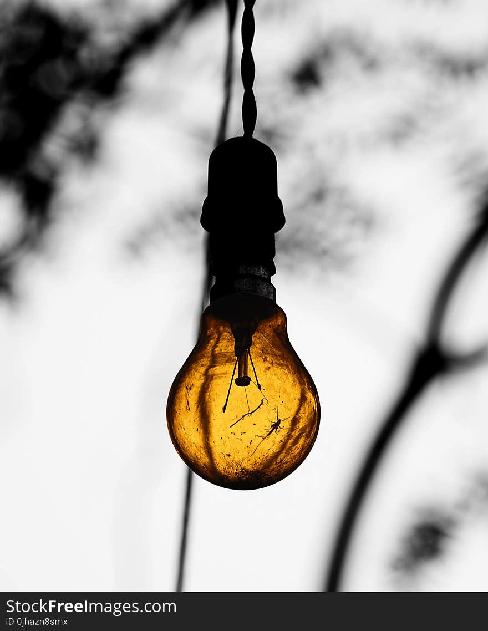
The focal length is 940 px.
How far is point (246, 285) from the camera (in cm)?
37.1
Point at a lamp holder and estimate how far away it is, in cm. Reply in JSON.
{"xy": [242, 217], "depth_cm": 37.4}
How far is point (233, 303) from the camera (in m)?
0.377
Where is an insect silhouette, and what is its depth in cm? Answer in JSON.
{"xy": [272, 429], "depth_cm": 34.9}
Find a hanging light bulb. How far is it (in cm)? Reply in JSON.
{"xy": [242, 341], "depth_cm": 36.7}
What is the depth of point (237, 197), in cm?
37.7
